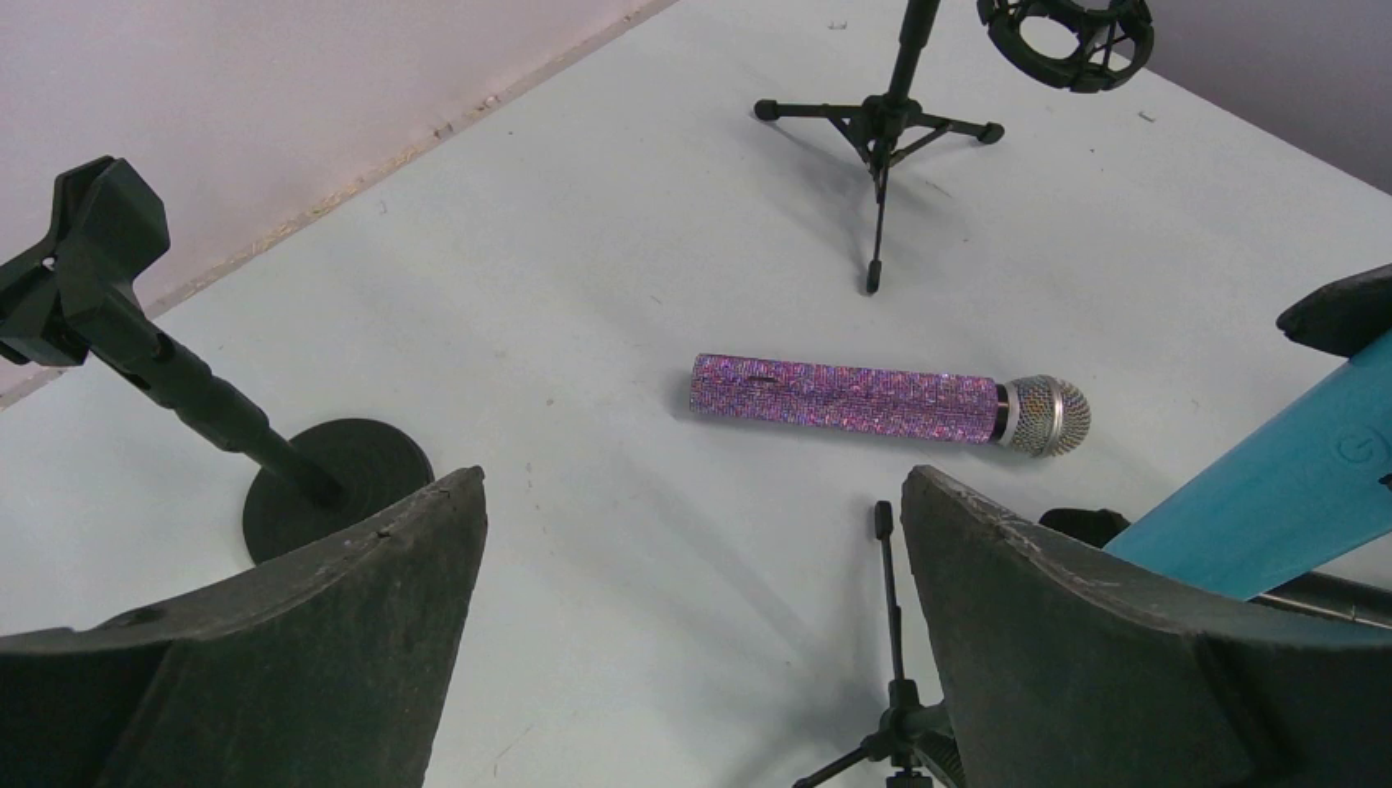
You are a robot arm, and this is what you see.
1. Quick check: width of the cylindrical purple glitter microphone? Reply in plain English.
Around 3.8cm, I'd say.
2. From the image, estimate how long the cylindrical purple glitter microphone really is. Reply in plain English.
Probably 23.5cm.
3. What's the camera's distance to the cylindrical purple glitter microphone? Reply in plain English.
41.0cm from the camera.
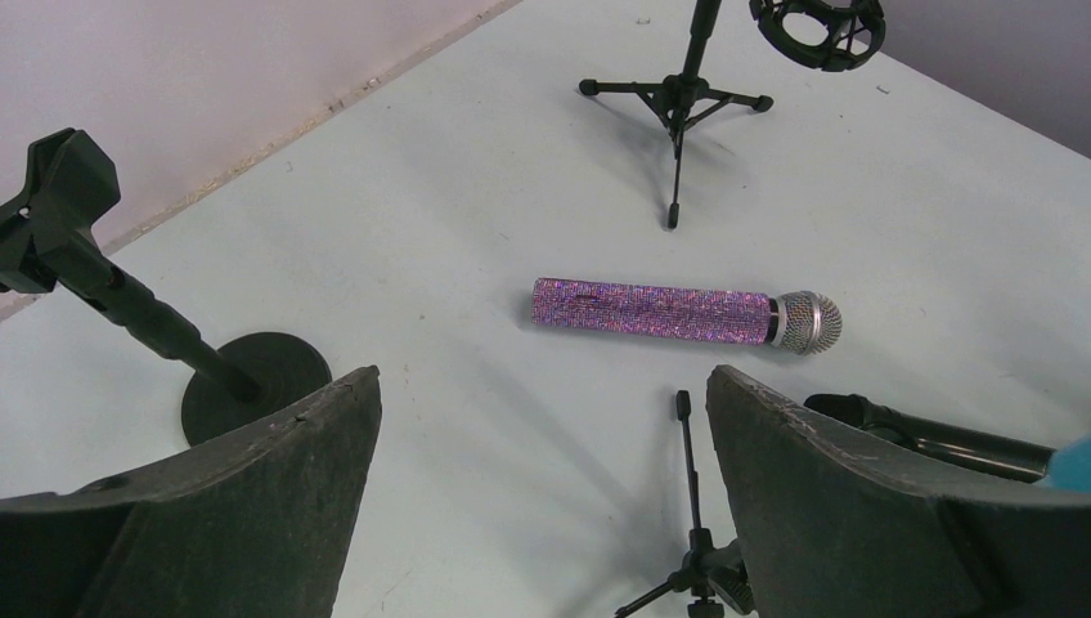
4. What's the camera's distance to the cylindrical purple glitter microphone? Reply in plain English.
41.4cm from the camera.
